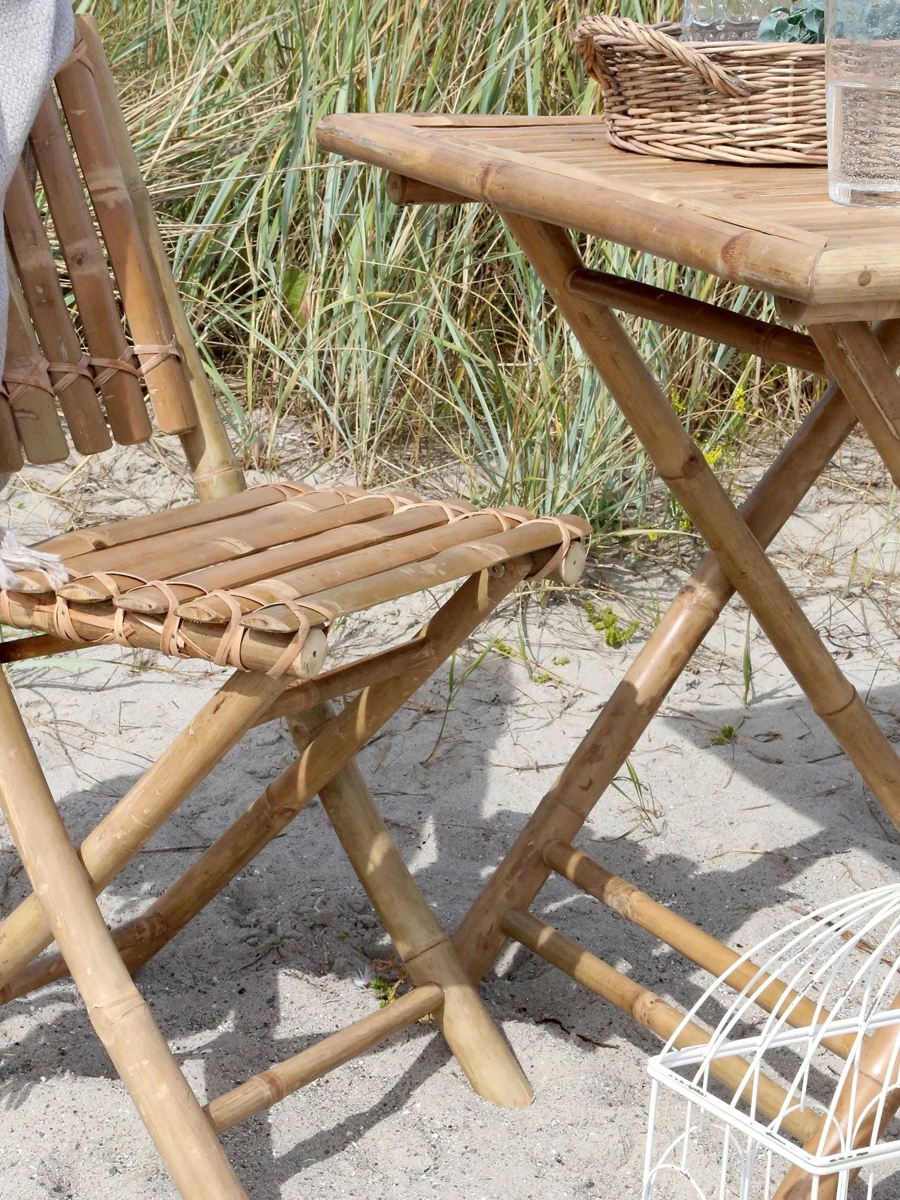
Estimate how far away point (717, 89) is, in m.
2.880
